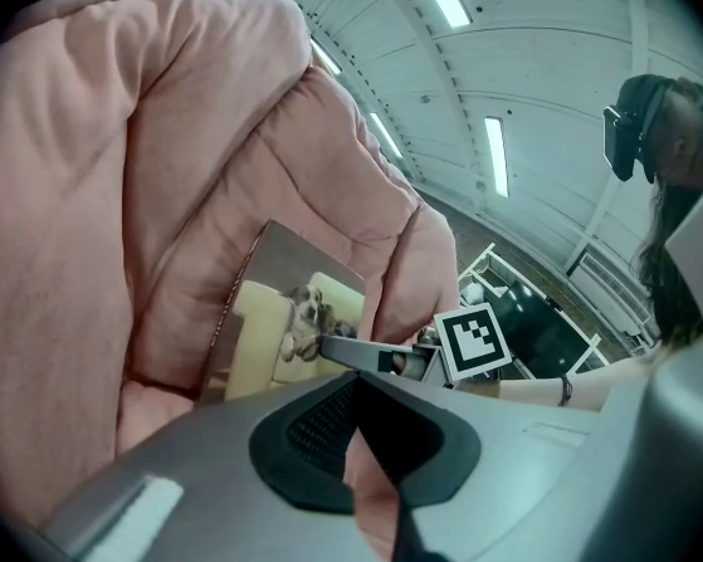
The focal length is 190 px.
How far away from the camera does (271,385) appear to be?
0.162 meters

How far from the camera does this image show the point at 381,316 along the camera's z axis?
36.3cm

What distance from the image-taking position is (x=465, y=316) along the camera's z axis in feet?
0.534

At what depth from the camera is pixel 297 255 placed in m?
0.204

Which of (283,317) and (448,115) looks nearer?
(283,317)

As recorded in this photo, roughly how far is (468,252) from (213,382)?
3.806 meters

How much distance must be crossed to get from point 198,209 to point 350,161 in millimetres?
211

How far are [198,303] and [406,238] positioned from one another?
0.396 m

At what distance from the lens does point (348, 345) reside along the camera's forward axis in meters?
0.189

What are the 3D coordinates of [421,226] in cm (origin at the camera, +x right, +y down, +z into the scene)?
(16.7, -13.0, 42.4)

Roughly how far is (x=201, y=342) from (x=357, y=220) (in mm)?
278

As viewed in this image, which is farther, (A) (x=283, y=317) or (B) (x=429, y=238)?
(B) (x=429, y=238)

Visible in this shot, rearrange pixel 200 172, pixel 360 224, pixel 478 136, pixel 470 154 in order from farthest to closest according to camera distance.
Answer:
pixel 470 154, pixel 478 136, pixel 360 224, pixel 200 172

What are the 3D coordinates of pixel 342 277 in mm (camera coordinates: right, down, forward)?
(-11, -5, 244)

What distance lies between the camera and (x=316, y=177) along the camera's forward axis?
0.800ft

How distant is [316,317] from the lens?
0.209m

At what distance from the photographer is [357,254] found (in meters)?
0.341

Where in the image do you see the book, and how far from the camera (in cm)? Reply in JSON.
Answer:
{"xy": [284, 328], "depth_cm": 18.1}
